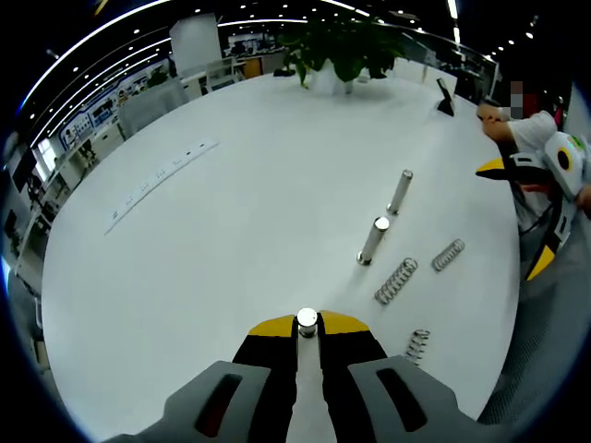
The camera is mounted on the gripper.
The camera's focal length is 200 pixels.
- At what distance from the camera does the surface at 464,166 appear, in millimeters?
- 290 mm
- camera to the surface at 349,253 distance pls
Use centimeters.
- 19 cm
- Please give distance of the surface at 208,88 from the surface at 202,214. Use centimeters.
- 279 cm
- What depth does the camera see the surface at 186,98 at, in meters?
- 0.85 m
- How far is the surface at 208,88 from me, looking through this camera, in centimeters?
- 197 cm
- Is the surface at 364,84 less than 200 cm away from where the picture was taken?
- yep
